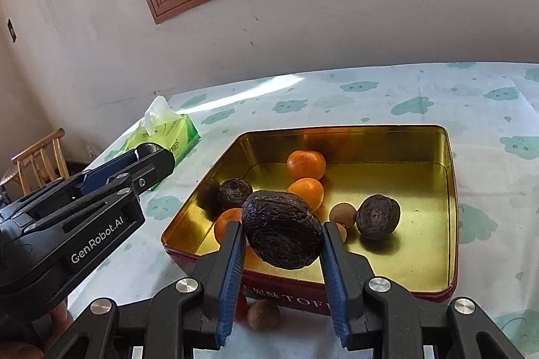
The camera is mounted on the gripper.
Of the rough brown round fruit seen at <262, 317> and the dark wrinkled fruit seen at <281, 228>, which one is farther from the camera?
=> The rough brown round fruit.
Is the dark wrinkled fruit seen at <281, 228> more than 1 cm wide, edge to edge?
=> Yep.
